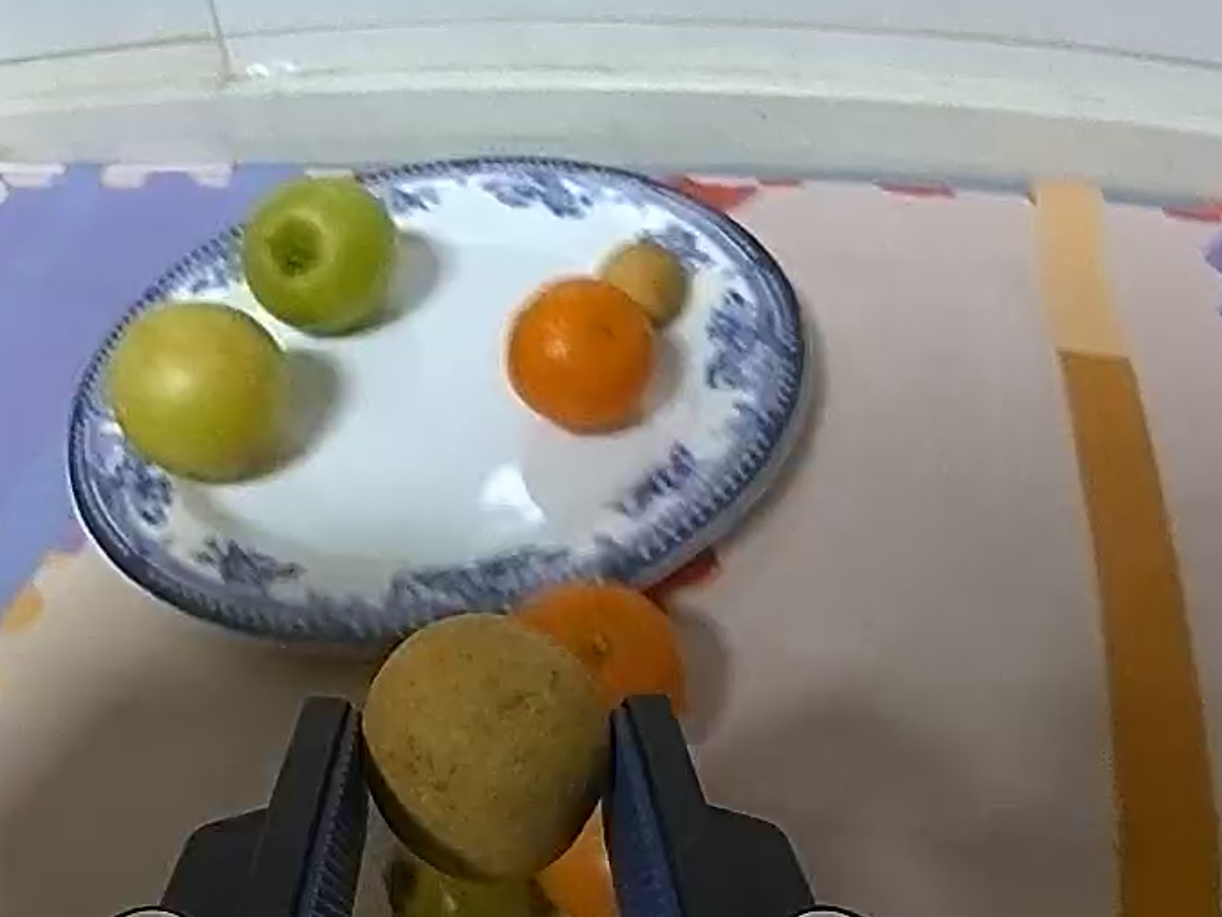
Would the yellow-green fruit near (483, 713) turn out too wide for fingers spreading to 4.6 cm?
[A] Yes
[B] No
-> B
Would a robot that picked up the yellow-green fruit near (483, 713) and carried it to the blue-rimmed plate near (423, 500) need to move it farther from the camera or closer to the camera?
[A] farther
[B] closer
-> A
